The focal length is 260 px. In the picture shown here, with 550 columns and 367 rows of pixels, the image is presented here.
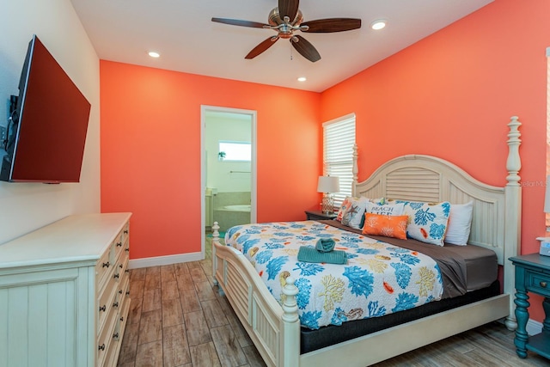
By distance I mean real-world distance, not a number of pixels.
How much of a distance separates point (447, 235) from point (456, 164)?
745mm

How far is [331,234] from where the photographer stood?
106 inches

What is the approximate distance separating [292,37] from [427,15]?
54.1 inches

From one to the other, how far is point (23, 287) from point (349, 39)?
3377 millimetres

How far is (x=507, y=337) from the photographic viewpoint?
82.1 inches

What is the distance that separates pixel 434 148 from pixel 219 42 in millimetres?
2697

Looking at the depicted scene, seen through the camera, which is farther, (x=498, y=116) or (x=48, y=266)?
(x=498, y=116)

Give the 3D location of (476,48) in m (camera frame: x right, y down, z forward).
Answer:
(1.88, -1.26, 2.46)

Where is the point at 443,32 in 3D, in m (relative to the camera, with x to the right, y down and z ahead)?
(1.75, -1.57, 2.73)

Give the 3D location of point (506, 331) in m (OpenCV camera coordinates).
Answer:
(1.90, 1.21, 2.16)

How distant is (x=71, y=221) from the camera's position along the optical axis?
212 centimetres

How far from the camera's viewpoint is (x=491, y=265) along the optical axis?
215 cm

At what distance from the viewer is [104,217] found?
232cm

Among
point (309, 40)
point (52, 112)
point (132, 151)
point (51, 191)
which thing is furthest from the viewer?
point (132, 151)

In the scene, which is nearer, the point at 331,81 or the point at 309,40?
the point at 309,40

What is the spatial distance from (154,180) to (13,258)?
2.74 meters

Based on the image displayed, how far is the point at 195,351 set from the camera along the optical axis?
195 centimetres

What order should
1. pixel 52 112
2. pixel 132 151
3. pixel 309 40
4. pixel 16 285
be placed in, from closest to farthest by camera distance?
pixel 16 285
pixel 52 112
pixel 309 40
pixel 132 151

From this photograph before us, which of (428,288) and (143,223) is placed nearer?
(428,288)

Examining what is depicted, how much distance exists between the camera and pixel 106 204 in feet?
11.7

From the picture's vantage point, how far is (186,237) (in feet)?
13.0

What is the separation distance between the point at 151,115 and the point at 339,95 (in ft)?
9.58

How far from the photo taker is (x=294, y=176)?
4.69 metres
